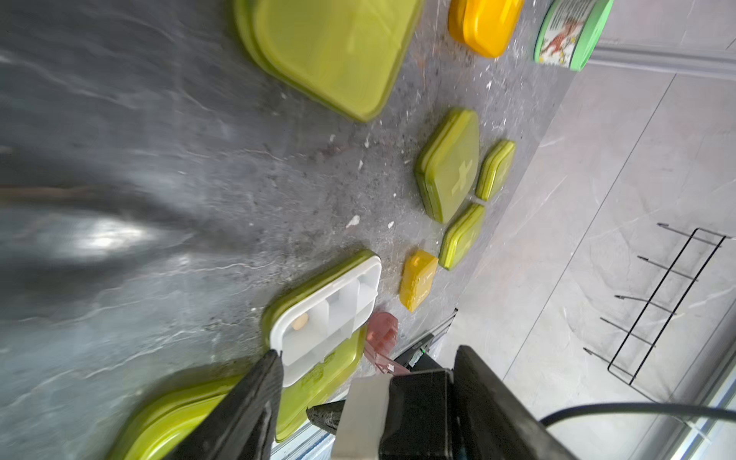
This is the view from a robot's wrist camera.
Query: Fingertips: closer than 20 cm to the green lid near <499, 160>?
1) No 2) Yes
Result: 1)
